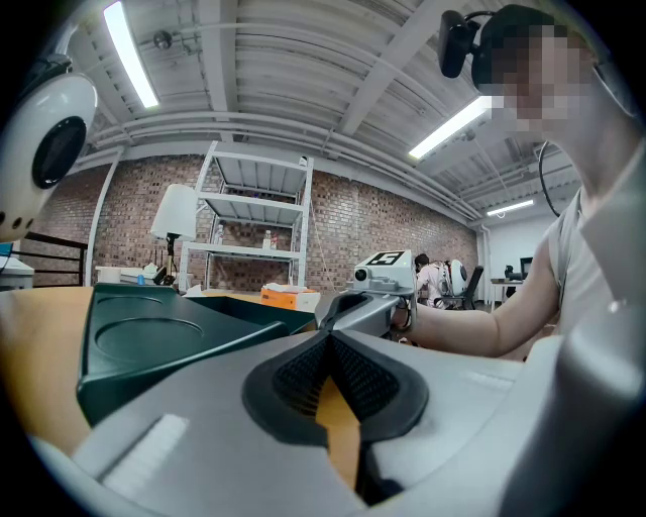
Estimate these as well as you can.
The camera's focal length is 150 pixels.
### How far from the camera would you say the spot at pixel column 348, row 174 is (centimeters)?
~235.2 cm

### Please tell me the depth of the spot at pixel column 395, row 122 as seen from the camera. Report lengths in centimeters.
~173.7 cm

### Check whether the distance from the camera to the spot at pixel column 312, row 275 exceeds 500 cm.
nope

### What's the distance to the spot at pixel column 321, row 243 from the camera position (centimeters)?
~207.8 cm

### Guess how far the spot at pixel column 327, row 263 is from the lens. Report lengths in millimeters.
~2078 mm

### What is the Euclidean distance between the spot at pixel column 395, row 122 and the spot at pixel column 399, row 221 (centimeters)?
~168.1 cm

